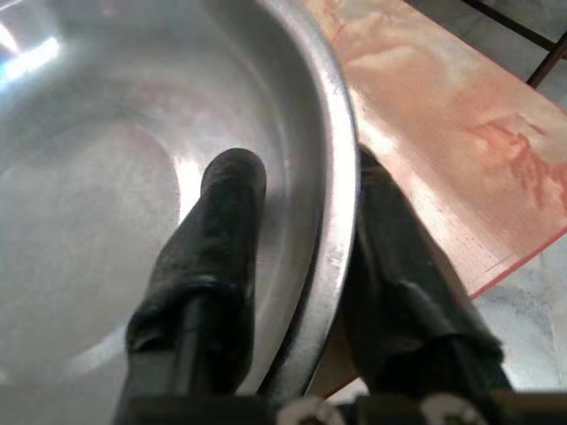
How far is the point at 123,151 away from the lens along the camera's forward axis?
0.120 meters

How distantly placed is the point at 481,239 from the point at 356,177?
1.74 inches

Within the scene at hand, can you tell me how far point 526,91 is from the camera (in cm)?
11.2

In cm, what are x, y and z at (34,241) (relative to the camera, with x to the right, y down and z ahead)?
(-7.7, 1.1, 11.0)

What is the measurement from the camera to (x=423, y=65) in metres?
0.126

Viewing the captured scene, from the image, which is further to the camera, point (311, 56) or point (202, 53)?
point (202, 53)

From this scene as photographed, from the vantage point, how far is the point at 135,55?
0.124 meters

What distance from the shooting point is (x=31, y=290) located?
4.07 inches

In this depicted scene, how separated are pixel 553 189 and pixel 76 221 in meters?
0.138

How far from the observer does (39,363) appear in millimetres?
94

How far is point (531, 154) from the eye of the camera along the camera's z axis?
0.102 m

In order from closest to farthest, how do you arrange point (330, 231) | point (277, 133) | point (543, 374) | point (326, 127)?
point (330, 231)
point (326, 127)
point (277, 133)
point (543, 374)

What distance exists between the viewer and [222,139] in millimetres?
113

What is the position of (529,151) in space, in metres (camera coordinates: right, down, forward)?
(0.071, -0.016, 0.103)

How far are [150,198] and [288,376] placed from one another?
7.4 cm

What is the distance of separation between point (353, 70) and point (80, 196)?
0.102 m

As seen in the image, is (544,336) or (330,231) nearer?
(330,231)

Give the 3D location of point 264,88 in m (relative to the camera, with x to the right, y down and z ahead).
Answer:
(-0.006, -0.036, 0.108)

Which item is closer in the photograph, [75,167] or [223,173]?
[223,173]

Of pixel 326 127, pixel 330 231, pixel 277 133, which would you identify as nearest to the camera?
pixel 330 231

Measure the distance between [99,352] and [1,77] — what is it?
10.6 centimetres

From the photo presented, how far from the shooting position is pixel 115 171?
0.384ft

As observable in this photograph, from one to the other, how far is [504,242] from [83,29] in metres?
0.151
